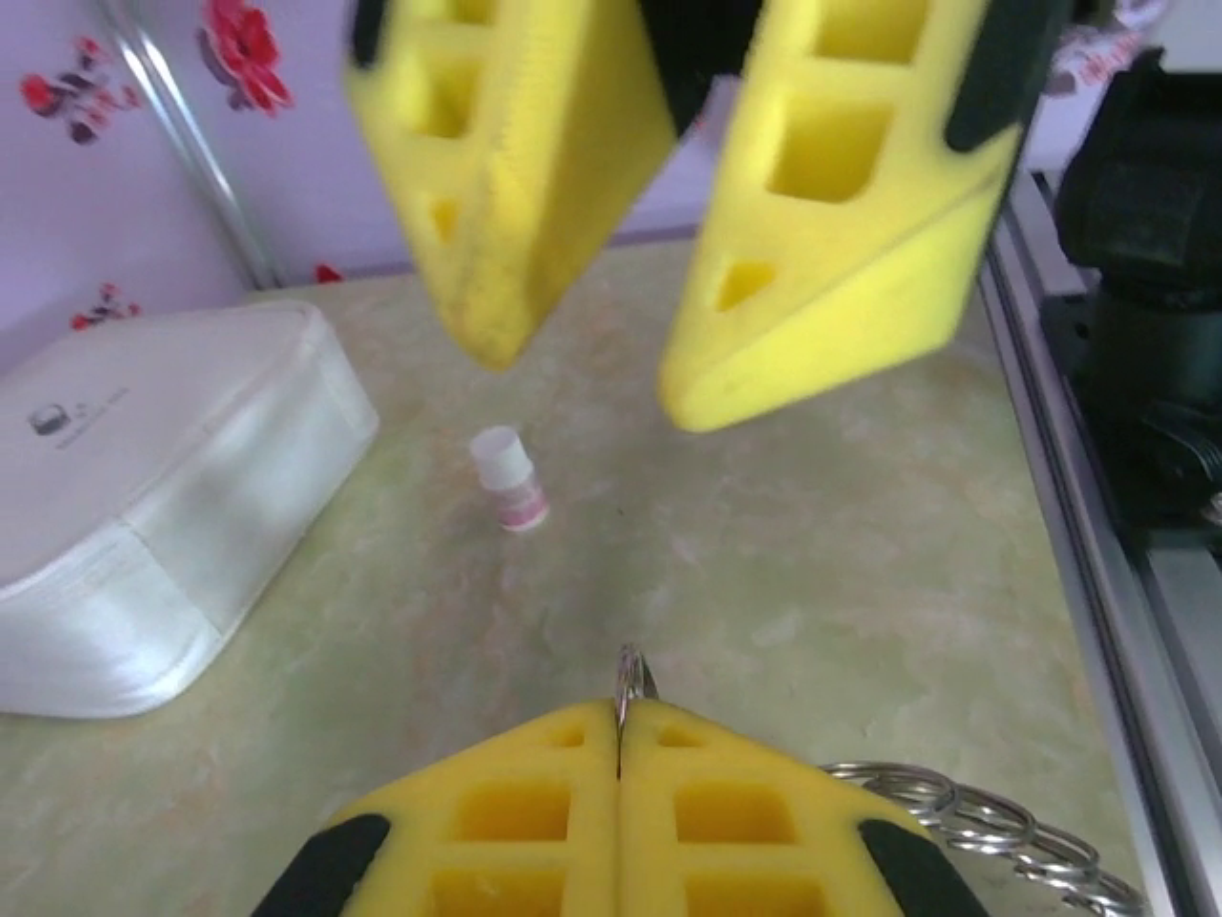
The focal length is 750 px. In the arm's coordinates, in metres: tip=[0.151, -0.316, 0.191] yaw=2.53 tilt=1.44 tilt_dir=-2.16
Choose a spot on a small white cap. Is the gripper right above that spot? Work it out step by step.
Small white cap: at (508, 478)
Going straight down, the gripper lands: below the image
Gap right in the image ~ -0.092 m
Gap up in the image ~ 0.239 m
Image right, in the arm's axes = (cos(yaw), sin(yaw)) = (cos(2.53), sin(2.53)) = (-0.819, 0.574)
Image up, in the arm's axes = (-sin(yaw), cos(yaw)) = (-0.574, -0.819)
Move = gap right * image right + gap up * image up = -0.092 * (-0.819, 0.574) + 0.239 * (-0.574, -0.819) = (-0.062, -0.249) m
Target = tip + move = (0.151, -0.316) + (-0.062, -0.249) = (0.089, -0.565) m
Length of the move = sqrt((-0.062)**2 + (-0.249)**2) = 0.257 m
Lined up (within 0.02 m)? 0.257 >= 0.02, so no
